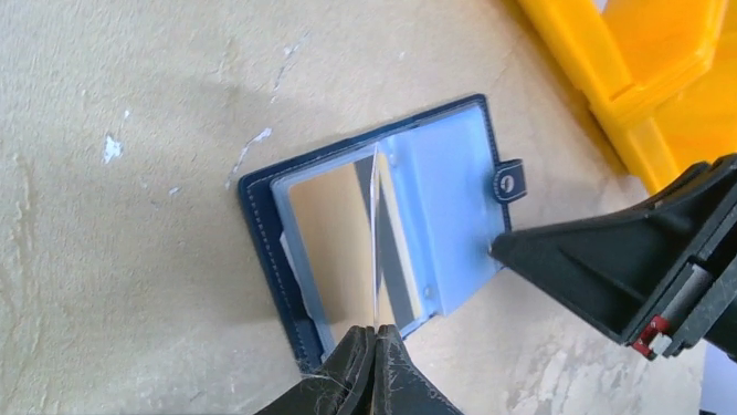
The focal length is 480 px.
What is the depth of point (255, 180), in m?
0.18
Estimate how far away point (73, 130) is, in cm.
14.6
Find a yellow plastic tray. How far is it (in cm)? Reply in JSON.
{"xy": [657, 58], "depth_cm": 30.4}
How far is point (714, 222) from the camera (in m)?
0.21
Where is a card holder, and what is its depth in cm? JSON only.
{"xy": [446, 183], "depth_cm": 25.2}
